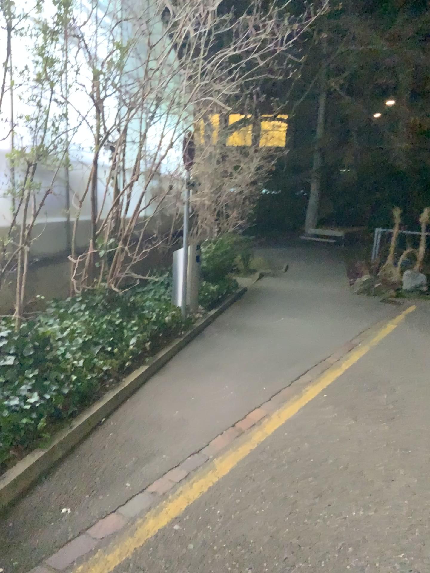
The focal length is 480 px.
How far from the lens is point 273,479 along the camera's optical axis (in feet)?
9.24

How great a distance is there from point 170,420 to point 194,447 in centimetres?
41

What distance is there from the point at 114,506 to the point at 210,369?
7.14 feet

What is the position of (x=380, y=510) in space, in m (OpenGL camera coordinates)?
(0.89, -1.24, -2.56)

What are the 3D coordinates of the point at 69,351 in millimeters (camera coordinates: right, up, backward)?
(-1102, -543, -3631)

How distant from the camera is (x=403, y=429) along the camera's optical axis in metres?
3.54

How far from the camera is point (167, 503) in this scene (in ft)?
8.30

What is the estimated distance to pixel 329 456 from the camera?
310 cm

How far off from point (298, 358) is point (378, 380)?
0.84m

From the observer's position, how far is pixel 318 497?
105 inches

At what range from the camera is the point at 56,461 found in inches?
111

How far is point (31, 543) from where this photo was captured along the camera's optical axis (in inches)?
86.1

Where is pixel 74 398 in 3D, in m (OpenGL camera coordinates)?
(-0.98, -0.82, -3.32)

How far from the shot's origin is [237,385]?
4254mm

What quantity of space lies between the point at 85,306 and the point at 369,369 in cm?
289

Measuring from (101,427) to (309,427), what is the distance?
1.50m

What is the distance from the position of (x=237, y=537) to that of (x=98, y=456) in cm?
105

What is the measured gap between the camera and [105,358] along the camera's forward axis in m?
3.96
